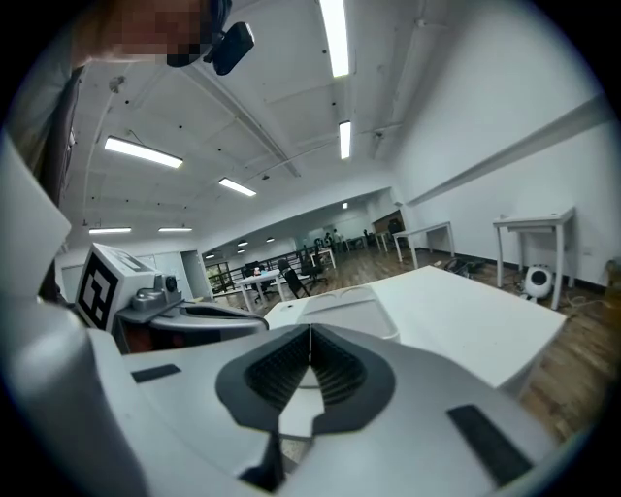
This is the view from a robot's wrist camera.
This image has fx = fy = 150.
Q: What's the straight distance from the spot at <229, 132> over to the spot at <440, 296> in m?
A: Roughly 3.66 m.
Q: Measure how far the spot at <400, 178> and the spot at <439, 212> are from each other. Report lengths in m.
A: About 1.57 m apart.
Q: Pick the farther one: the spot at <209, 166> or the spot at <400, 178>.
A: The spot at <400, 178> is further.
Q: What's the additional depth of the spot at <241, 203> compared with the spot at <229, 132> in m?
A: Estimated 2.62 m.
